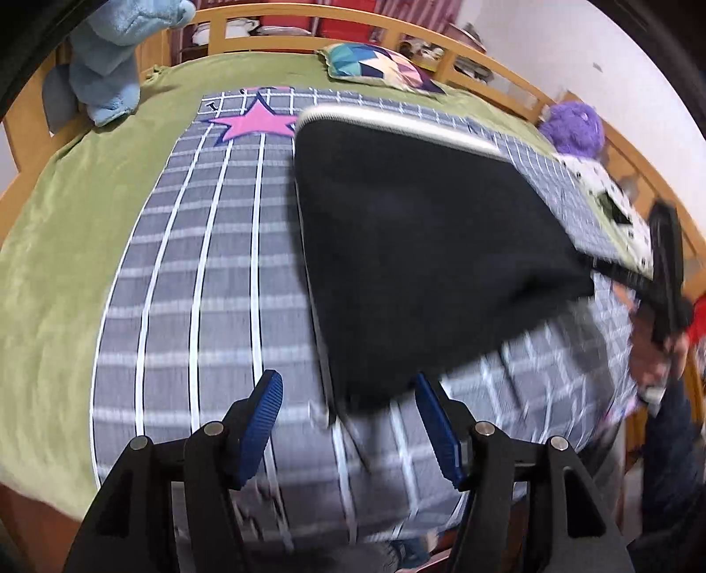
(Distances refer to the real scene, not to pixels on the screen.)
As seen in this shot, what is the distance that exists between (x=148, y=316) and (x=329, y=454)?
0.499ft

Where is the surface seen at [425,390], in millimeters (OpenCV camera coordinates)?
(30, 32, 99)

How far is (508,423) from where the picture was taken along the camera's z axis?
17.3cm

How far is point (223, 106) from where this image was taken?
13.18 inches

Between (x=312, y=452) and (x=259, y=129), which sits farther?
(x=259, y=129)

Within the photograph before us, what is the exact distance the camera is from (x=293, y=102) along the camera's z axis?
368 mm

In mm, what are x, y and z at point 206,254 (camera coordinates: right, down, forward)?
(-111, -41, 191)

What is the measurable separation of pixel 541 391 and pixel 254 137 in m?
0.437

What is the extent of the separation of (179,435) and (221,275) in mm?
115

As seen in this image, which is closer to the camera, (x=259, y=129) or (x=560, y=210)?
(x=259, y=129)

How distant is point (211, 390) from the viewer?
14.3 cm

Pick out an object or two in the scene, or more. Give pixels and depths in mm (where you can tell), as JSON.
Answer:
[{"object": "purple plush", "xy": [574, 128]}, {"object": "green bed cover", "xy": [53, 229]}, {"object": "grey checked blanket", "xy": [203, 282], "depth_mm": 177}, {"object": "black pants", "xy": [424, 247], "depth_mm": 182}]

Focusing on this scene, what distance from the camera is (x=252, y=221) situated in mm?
218

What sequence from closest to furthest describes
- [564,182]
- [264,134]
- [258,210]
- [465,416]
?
[465,416] → [258,210] → [264,134] → [564,182]

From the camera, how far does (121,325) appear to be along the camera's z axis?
145 millimetres

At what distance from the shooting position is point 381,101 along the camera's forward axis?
411mm

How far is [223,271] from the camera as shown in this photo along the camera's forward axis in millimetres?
186

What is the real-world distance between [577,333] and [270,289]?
13.47 inches
